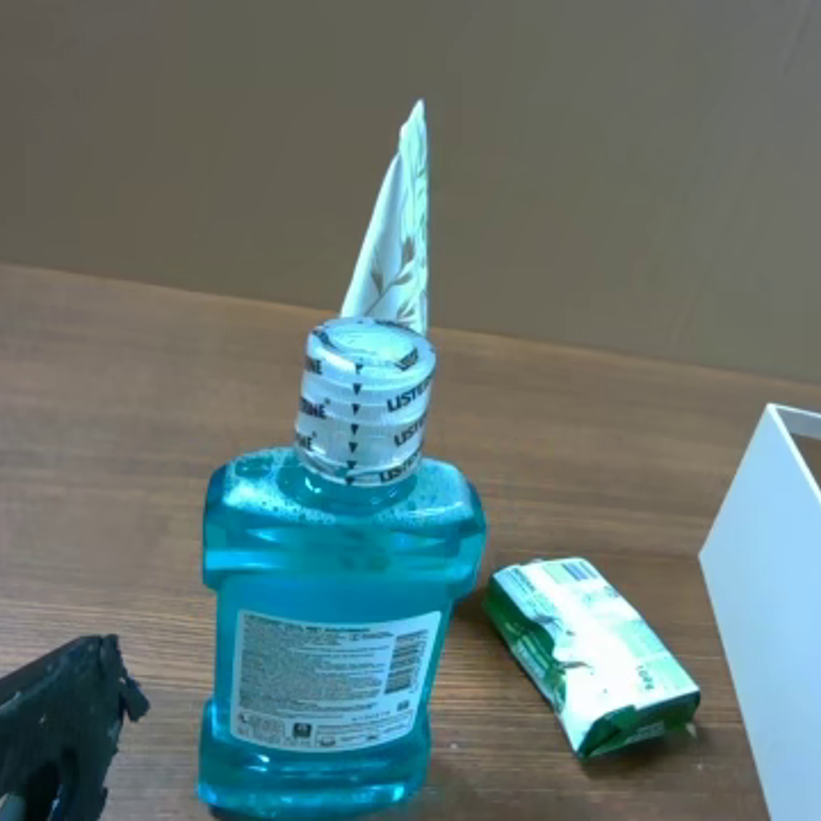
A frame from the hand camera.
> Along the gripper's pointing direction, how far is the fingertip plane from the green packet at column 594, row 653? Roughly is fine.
6 in from the fingertips.
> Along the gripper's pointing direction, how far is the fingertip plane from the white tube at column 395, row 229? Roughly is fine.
7 in from the fingertips.
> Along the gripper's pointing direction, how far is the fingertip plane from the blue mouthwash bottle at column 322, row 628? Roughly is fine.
3 in from the fingertips.
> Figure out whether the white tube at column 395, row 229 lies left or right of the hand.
I'm going with left.
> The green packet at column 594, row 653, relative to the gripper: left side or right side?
That's right.
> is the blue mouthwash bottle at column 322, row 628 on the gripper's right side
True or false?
False
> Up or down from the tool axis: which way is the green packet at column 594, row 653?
It's down in the gripper's frame.
